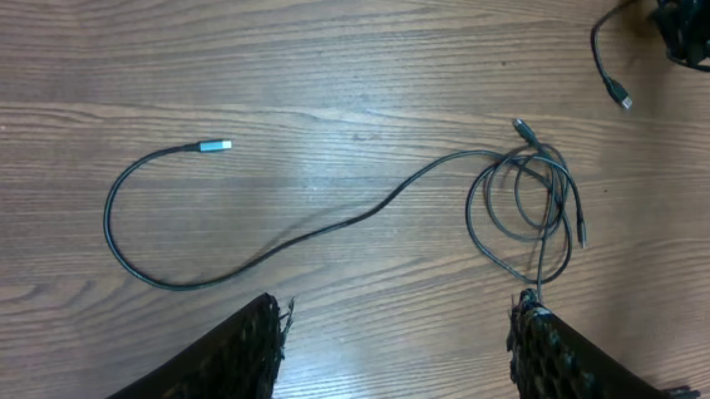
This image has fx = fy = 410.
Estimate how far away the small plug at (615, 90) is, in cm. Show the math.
True span: about 5.1 cm
Edge pixels: (605, 80), (631, 106)
Apparent span = sqrt((631 - 605)^2 + (106 - 80)^2) = 37 px
Distance from the camera = focal length * true span / apparent span = 410 * 5.1 / 37 = 56.5 cm
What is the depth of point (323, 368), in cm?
42.7
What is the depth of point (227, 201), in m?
0.403
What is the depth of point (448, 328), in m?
0.466
